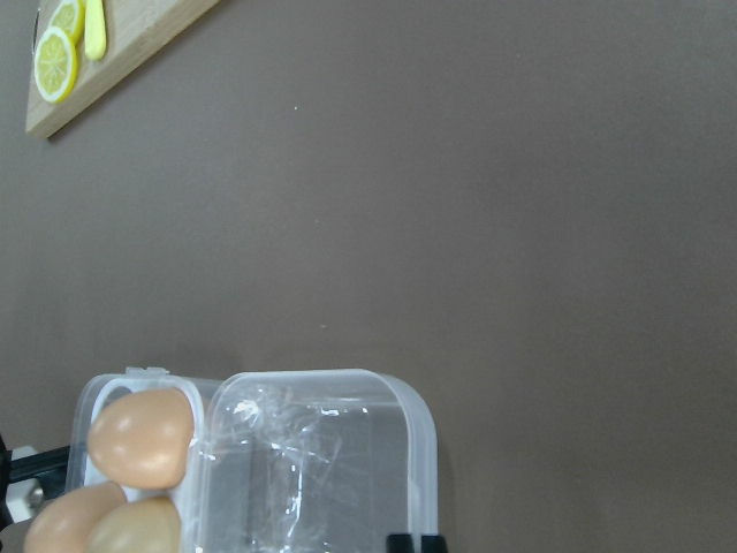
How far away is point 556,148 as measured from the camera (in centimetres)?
19.0

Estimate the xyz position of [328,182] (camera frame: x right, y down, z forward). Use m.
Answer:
(-0.020, -0.044, 0.254)

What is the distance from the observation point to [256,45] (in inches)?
12.10

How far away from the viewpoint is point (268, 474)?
0.23m

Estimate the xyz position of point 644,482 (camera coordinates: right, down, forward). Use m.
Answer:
(0.081, 0.061, 0.156)

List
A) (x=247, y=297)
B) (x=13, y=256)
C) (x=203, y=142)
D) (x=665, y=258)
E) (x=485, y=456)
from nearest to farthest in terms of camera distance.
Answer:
(x=665, y=258) → (x=485, y=456) → (x=247, y=297) → (x=203, y=142) → (x=13, y=256)

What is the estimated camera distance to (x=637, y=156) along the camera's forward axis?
173 mm

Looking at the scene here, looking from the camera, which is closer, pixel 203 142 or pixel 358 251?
pixel 358 251

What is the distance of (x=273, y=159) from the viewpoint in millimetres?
281

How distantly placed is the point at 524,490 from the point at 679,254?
0.294 feet

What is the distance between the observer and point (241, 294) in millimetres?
277

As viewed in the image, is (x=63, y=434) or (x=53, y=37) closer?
(x=63, y=434)

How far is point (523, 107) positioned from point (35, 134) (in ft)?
1.42

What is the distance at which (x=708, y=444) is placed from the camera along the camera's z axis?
0.487ft

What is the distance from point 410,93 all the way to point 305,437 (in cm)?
15.6

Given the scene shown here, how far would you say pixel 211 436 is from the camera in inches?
8.82

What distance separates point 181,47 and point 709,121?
32.0cm

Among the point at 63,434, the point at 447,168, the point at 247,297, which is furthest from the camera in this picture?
the point at 63,434

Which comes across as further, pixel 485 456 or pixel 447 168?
pixel 447 168

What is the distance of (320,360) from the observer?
23.7 centimetres

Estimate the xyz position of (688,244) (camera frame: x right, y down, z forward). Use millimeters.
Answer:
(96, -9, 160)

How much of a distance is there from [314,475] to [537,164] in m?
0.15
